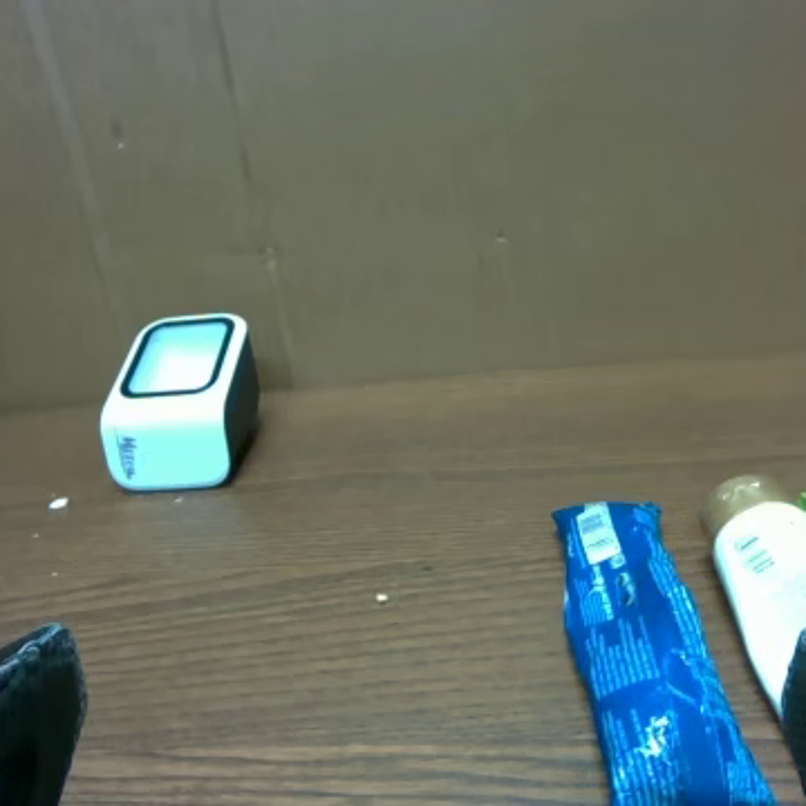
[INFO] the blue Oreo pack near (668, 730) depth (from camera): 25.5 cm
[INFO] in-plane offset from the gripper's centerline to the blue Oreo pack near (668, 730): right 8.3 cm / down 14.1 cm
